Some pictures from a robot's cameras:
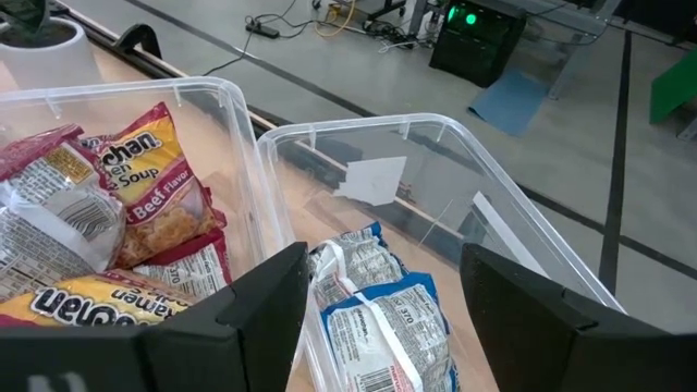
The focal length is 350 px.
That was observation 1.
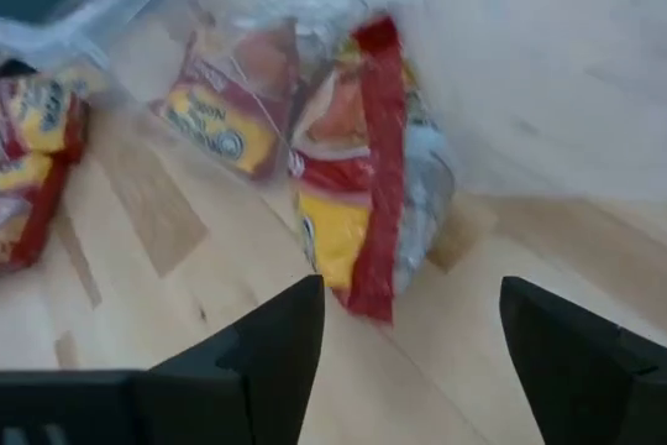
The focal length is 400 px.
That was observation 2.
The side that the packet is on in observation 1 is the left.
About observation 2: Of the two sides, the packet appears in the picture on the left.
